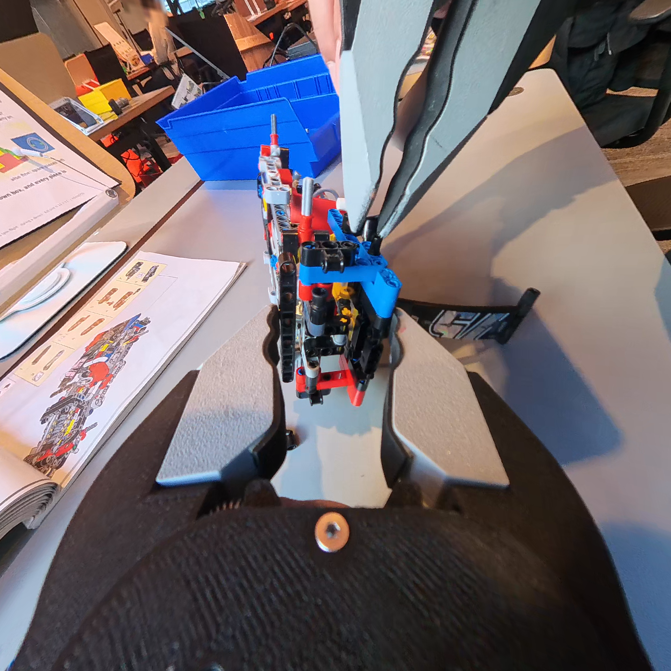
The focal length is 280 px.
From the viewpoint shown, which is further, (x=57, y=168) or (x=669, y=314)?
(x=57, y=168)

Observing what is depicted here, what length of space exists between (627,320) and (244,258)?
1.130 feet

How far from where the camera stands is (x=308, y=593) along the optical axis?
0.04 metres

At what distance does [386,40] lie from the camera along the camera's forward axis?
99 millimetres

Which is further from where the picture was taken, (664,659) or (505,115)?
(505,115)

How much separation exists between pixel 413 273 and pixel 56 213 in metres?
0.41

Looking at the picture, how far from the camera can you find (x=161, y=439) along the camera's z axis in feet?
0.23

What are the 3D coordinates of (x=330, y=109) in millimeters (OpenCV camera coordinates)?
(-9, -410, 510)

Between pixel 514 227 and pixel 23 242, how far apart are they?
50.2cm

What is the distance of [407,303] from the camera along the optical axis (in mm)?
162

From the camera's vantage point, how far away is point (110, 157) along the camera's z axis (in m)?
0.41

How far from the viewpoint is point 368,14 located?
95mm

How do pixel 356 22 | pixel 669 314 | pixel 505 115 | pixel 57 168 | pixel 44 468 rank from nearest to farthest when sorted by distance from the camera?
pixel 356 22 → pixel 669 314 → pixel 44 468 → pixel 57 168 → pixel 505 115

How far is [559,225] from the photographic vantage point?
243 mm

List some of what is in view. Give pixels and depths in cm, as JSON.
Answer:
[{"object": "open instruction booklet", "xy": [120, 348], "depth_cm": 28.3}, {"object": "small black pin", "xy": [370, 232], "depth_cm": 14.1}, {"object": "grey table", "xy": [526, 225], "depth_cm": 25.3}, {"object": "lego model", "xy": [319, 297], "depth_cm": 12.1}]

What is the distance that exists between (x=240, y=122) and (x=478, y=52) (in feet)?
1.28

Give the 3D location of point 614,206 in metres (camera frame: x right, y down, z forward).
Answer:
(0.237, -0.109, 0.239)

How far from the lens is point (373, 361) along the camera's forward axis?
5.59 inches
